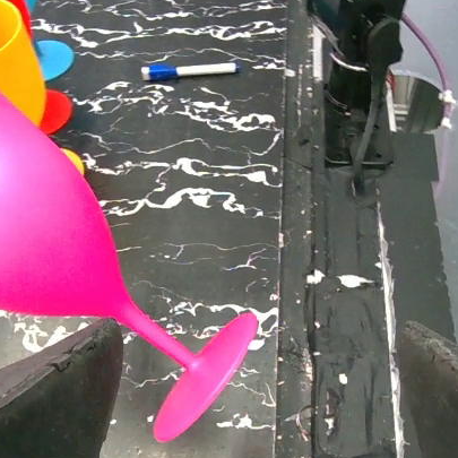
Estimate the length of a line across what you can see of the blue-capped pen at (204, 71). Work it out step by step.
Physical span ≈ 11.2 cm
Edges: (141, 73), (239, 70)
Apparent span = sqrt((239 - 141)^2 + (73 - 70)^2) = 98 px
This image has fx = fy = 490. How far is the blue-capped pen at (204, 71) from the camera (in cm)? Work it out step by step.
Depth = focal length * physical span / apparent span = 490 * 11.2 / 98 = 56.0 cm
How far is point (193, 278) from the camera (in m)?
0.44
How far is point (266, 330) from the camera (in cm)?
41.5
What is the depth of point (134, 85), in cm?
56.4
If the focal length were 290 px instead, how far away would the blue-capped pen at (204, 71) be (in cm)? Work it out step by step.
Depth = focal length * physical span / apparent span = 290 * 11.2 / 98 = 33.1 cm
